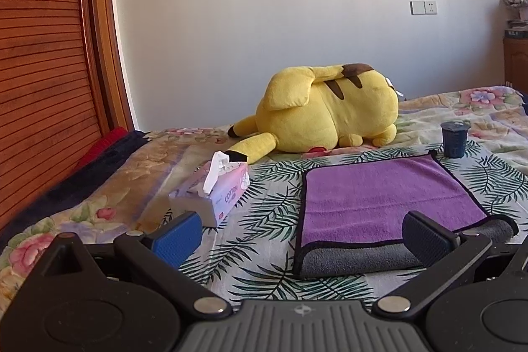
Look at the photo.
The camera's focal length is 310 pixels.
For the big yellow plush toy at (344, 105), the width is 208 millimeters.
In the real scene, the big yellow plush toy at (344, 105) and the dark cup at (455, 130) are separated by 296 millimeters, point to point.
